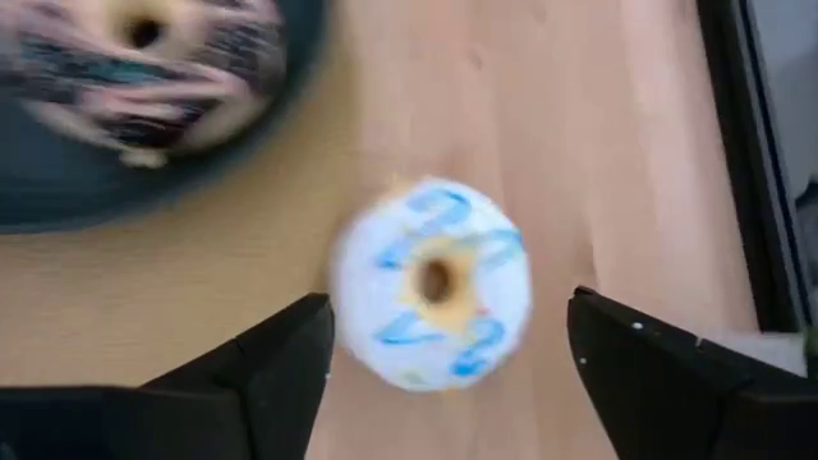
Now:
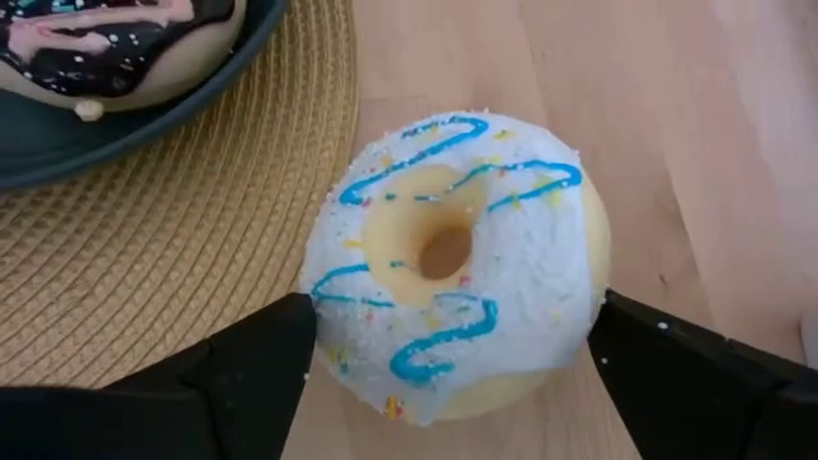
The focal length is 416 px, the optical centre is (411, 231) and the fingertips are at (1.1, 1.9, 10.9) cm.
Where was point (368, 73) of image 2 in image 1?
[364, 133]
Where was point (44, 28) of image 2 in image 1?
[118, 96]
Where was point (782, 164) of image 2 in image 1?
[669, 224]
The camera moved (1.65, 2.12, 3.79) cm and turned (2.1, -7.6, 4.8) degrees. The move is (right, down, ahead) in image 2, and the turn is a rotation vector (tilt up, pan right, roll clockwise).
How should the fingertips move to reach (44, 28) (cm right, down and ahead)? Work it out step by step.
In image 1: (118, 96)
Lens distortion: small
With the camera's turn undone = (118, 96) rotated by (-2.1, 7.6, -4.8) degrees = (188, 143)
Shift in x = 188 - 44 = 144 px
Pixels from centre = 188 - 411 = -223 px
Depth = (focal length * move right - pixels from centre * move ahead) / shift = (416 * 1.65 - (-223) * 3.79) / 144 = (686.4 - (-845.17)) / 144 = 1531.57 / 144 = 10.6 cm
Right of the camera ≈ -9.5 cm
Down from the camera ≈ -5.2 cm
Offset = (right, down, depth) - fingertips = (-9.5, -5.2, 10.6) - (1.1, 1.9, 10.9) = (-10.6, -7.1, -0.3) cm
Between the fingers? no
